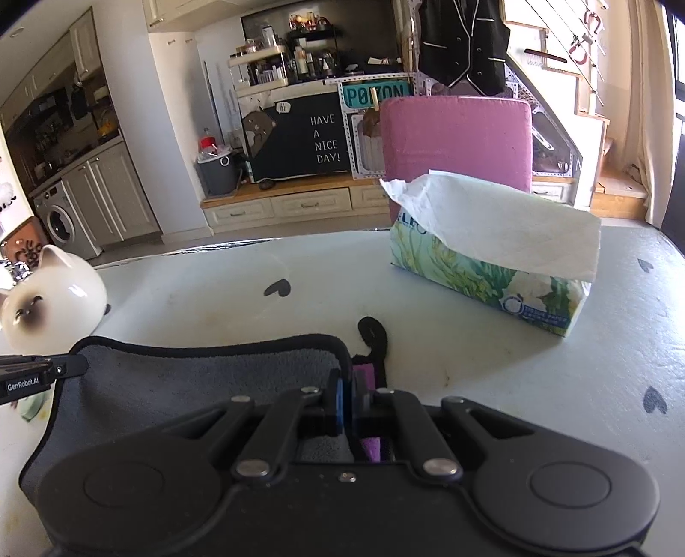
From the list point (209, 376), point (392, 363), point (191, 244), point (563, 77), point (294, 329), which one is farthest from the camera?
point (191, 244)

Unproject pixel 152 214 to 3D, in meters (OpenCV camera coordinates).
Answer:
(-1.430, -0.597, 1.939)

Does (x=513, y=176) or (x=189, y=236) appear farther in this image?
(x=189, y=236)

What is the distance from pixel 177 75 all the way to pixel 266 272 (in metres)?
1.992

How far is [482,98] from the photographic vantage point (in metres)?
1.141

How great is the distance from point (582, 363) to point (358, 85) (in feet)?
5.254

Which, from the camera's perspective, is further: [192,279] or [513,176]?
[513,176]

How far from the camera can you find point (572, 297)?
0.185 m

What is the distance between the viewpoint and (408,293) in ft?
0.890

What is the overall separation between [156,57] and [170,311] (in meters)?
1.894

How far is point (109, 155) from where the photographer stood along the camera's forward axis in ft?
5.228

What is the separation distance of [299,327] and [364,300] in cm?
6.0

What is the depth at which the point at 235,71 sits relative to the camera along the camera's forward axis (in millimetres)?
1464

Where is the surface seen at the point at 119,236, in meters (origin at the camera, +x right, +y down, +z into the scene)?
(-1.868, -0.495, 2.061)

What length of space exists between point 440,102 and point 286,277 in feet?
4.223

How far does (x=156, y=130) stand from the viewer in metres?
1.489

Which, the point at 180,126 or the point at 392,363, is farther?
the point at 180,126

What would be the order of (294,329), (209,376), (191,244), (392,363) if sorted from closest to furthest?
(209,376) → (392,363) → (294,329) → (191,244)

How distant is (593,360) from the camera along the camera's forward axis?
0.187 metres

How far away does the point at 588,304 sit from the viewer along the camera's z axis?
22.6 centimetres

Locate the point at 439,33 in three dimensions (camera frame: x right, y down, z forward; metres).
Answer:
(0.413, -1.213, 1.047)

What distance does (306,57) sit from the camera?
1321mm

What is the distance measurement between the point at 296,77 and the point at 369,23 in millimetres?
598
